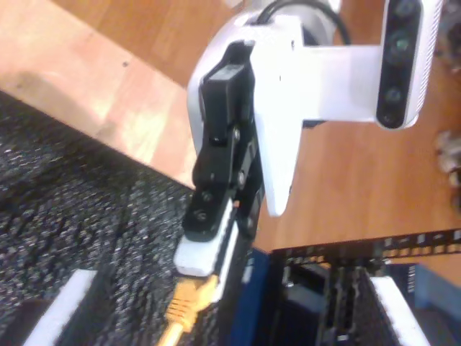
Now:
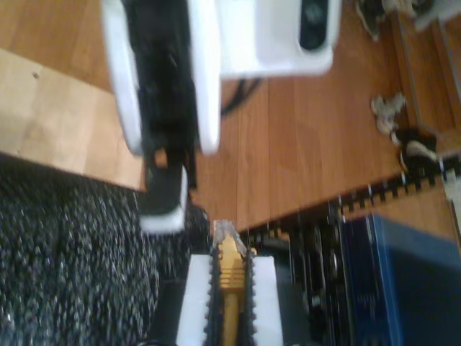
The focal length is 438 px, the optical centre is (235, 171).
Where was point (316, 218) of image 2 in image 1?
[361, 256]
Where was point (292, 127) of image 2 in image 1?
[349, 148]
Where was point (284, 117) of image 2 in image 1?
[344, 136]
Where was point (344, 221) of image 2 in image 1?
[388, 264]
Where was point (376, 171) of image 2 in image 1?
[426, 210]
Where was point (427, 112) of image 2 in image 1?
out of view
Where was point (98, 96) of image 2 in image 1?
[176, 94]
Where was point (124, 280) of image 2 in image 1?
[169, 274]
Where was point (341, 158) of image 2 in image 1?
[394, 189]
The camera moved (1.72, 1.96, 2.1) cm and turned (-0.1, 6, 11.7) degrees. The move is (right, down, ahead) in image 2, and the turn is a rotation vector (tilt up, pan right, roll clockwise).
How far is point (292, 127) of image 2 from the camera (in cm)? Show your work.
Same point in image 1: (349, 148)
Lens distortion: small
Corrected for the turn = (349, 148) rotated by (0.1, -6, -11.7) degrees = (295, 130)
Disparity in x = 295 - 292 = 3 px, too small to triangulate
Depth by eye ≈ 260.5 cm
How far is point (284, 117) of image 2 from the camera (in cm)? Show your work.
Same point in image 1: (344, 136)
Lens distortion: small
Corrected for the turn = (344, 136) rotated by (0.1, -6, -11.7) degrees = (288, 120)
Disparity in x = 288 - 284 = 4 px, too small to triangulate
Depth by eye ≈ 259.0 cm
